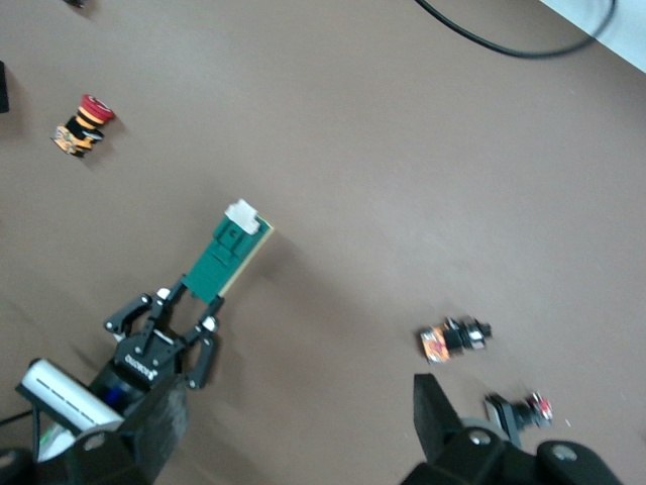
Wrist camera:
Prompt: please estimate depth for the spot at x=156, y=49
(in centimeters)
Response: About 50.5 cm

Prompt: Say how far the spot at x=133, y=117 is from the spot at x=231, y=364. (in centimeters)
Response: About 34.4 cm

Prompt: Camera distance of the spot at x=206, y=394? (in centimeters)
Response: About 49.2 cm

